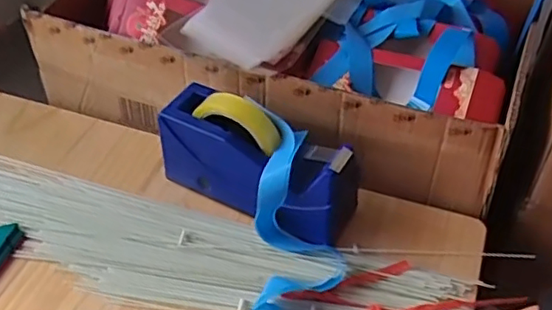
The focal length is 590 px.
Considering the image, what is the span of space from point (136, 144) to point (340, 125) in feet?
0.817

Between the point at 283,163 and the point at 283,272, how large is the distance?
0.105 metres

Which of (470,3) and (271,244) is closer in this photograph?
(271,244)

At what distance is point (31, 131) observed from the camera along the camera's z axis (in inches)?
28.39

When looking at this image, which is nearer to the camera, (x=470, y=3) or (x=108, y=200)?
(x=108, y=200)

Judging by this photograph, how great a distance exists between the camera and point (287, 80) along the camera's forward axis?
0.624m

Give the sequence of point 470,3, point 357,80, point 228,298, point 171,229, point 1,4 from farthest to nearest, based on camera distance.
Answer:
point 1,4
point 470,3
point 357,80
point 171,229
point 228,298

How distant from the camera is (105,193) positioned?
0.642 meters

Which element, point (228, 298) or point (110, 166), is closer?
point (228, 298)

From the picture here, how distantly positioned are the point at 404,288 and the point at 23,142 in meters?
0.471

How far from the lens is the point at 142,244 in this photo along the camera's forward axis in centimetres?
59.4

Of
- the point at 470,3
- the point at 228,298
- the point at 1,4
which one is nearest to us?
the point at 228,298

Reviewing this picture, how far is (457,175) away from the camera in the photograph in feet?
1.971

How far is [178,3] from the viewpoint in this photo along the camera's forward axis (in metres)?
0.704

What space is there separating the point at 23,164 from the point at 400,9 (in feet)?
1.552

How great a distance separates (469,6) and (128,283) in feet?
1.774

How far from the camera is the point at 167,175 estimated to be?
65.1 cm

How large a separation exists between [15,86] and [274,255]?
53.34 inches

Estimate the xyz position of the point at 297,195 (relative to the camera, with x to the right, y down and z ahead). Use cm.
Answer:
(2.0, 3.9, 55.9)

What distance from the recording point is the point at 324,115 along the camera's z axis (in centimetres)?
62.9

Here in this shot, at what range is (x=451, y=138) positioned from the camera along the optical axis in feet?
1.909

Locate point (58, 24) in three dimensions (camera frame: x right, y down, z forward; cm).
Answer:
(-26.6, -16.0, 72.4)

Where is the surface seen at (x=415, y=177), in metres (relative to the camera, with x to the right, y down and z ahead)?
(0.146, 0.024, 0.622)
